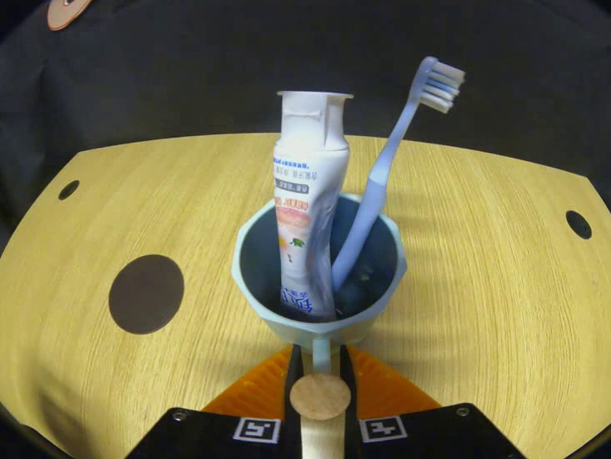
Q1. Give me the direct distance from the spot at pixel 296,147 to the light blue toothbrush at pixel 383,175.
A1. 0.042 m

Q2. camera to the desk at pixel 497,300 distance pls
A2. 0.187 m

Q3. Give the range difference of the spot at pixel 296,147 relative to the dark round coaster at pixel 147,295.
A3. -0.124 m

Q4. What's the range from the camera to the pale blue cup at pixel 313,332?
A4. 0.101 m

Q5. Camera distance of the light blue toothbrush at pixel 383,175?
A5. 0.111 m

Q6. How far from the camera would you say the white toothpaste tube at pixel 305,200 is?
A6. 0.102 m

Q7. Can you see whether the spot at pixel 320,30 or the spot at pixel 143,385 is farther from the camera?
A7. the spot at pixel 320,30

